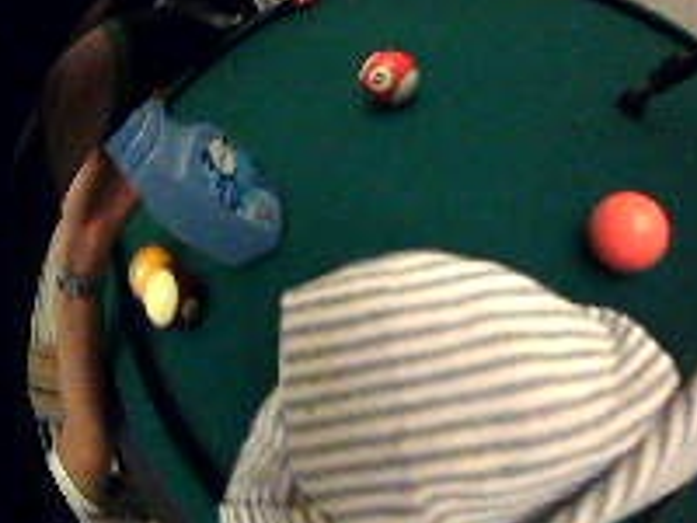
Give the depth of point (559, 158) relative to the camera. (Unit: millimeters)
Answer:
193mm
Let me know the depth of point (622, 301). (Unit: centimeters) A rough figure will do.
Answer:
14cm
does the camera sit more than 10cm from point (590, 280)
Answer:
Yes
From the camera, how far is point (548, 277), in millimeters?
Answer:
168mm
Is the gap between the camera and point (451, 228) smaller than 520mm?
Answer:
Yes
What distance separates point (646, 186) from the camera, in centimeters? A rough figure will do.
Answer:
15cm
